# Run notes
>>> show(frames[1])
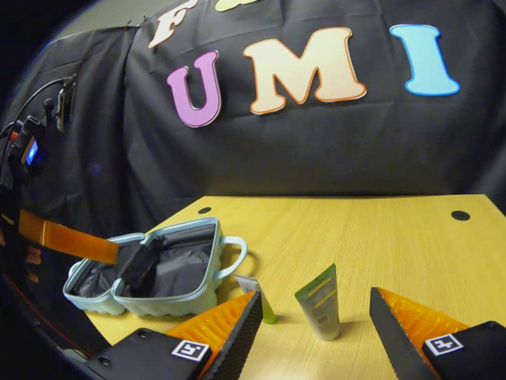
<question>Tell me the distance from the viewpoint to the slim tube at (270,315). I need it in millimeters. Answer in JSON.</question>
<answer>{"result_mm": 283}</answer>
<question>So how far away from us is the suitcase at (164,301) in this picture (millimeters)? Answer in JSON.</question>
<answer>{"result_mm": 293}</answer>
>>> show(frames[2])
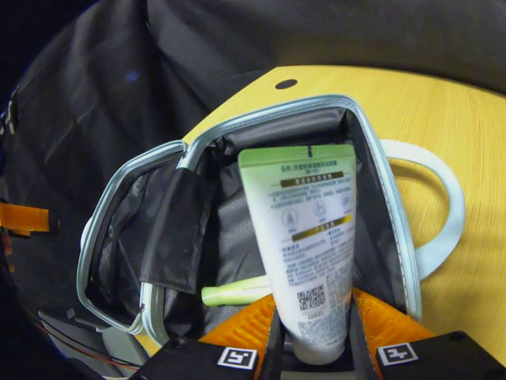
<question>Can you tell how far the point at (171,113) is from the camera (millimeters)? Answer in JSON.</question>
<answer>{"result_mm": 897}</answer>
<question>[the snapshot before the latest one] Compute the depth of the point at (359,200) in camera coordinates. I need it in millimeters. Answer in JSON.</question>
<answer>{"result_mm": 623}</answer>
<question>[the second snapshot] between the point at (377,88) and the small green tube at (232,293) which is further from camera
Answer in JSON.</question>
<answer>{"result": "point at (377,88)"}</answer>
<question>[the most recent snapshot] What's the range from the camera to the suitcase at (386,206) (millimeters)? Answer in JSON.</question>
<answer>{"result_mm": 146}</answer>
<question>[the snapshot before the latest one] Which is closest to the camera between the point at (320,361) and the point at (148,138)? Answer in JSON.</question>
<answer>{"result": "point at (320,361)"}</answer>
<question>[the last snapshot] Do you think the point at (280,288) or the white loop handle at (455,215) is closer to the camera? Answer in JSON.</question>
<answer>{"result": "point at (280,288)"}</answer>
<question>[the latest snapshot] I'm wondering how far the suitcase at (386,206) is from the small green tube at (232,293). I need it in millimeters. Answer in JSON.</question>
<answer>{"result_mm": 161}</answer>
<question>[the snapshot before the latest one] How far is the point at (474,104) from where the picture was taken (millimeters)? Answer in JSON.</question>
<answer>{"result_mm": 366}</answer>
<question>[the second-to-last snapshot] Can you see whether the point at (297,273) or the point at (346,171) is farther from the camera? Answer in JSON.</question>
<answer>{"result": "point at (346,171)"}</answer>
